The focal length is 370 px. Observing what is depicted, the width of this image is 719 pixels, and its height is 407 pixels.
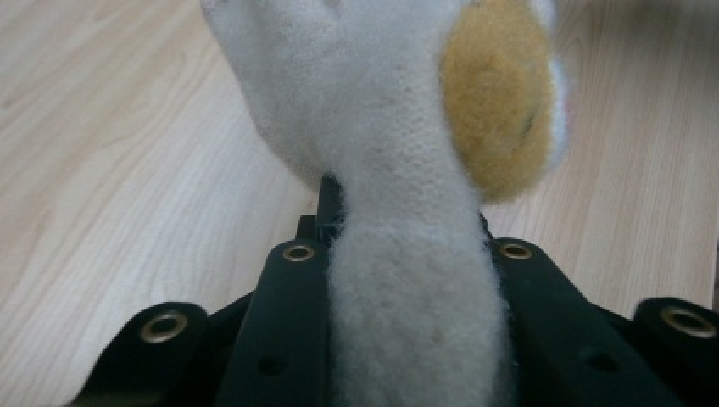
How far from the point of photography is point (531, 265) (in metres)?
0.08

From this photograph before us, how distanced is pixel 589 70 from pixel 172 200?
29.5 cm

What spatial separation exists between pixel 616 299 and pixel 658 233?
0.183 ft

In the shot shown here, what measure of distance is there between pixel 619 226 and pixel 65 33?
0.37m

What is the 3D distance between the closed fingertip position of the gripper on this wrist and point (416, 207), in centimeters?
3.6

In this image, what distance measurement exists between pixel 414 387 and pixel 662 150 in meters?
0.28

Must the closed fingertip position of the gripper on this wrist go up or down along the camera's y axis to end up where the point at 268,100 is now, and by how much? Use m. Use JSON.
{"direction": "up", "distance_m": 0.025}

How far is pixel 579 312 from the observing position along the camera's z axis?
0.06 m

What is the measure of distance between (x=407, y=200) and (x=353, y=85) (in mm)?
30

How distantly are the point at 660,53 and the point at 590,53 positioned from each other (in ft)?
0.19

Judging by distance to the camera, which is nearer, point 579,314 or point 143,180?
point 579,314

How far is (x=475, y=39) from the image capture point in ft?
0.24

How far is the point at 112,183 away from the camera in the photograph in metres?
0.20

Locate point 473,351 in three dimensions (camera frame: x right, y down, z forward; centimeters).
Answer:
(1.9, 2.5, 6.1)

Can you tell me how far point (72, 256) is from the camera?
0.615 ft

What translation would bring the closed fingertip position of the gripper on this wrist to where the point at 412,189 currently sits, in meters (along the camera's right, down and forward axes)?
(0.006, 0.002, -0.035)

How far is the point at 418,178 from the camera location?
0.07 m

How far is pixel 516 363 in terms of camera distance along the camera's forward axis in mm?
62

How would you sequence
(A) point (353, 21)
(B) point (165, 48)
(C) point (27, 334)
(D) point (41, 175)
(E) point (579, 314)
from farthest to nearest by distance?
(B) point (165, 48), (D) point (41, 175), (C) point (27, 334), (A) point (353, 21), (E) point (579, 314)

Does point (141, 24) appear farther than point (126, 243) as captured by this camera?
Yes

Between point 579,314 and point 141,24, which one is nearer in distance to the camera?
point 579,314

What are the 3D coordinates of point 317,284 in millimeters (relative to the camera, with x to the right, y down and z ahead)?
(-8, 15, 70)

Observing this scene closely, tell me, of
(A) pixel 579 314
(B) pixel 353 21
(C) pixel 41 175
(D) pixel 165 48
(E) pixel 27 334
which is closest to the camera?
(A) pixel 579 314

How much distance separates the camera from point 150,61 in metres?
0.23

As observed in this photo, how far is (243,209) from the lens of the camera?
8.07 inches

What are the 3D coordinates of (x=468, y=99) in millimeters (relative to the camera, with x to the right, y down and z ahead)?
(22, -21, 74)

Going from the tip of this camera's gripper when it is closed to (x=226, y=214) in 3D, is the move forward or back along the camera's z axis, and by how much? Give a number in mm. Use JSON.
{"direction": "forward", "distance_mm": 95}
